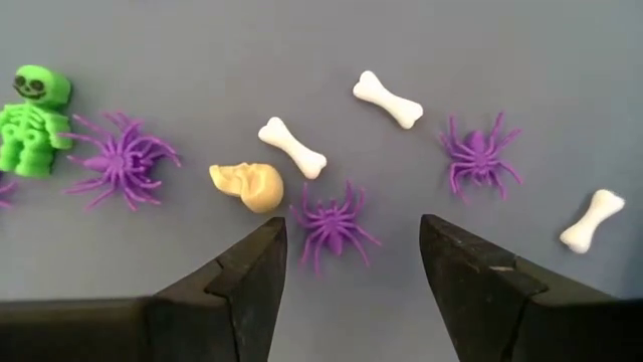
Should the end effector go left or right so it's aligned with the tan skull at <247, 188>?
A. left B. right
A. left
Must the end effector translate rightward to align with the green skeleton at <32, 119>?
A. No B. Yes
A. No
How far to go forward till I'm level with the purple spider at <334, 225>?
5 mm.
